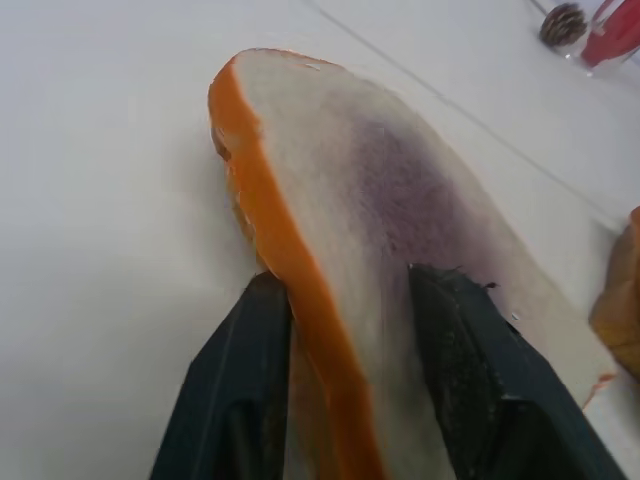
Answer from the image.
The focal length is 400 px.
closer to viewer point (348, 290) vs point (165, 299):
point (348, 290)
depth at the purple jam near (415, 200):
12.0 cm
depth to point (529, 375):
6.3 cm
